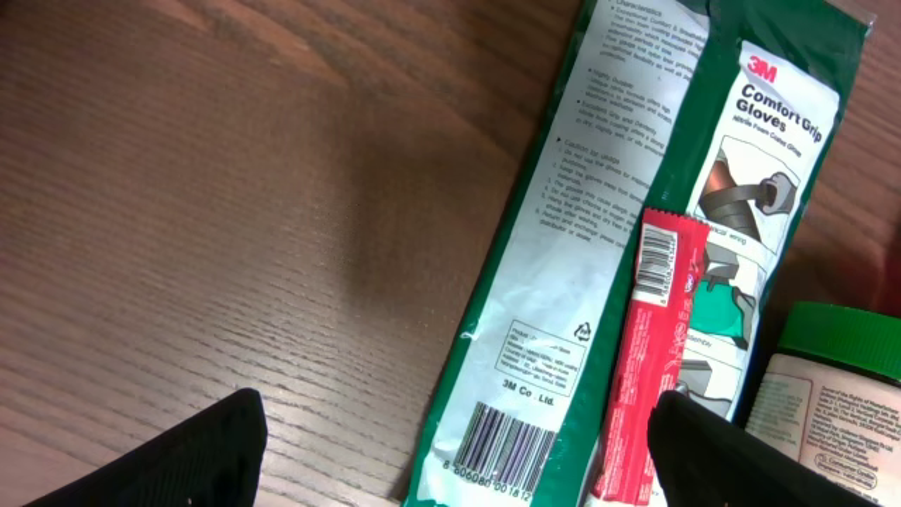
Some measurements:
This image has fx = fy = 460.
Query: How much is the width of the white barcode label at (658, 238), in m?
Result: 0.015 m
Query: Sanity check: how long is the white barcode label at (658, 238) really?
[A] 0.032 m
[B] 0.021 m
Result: A
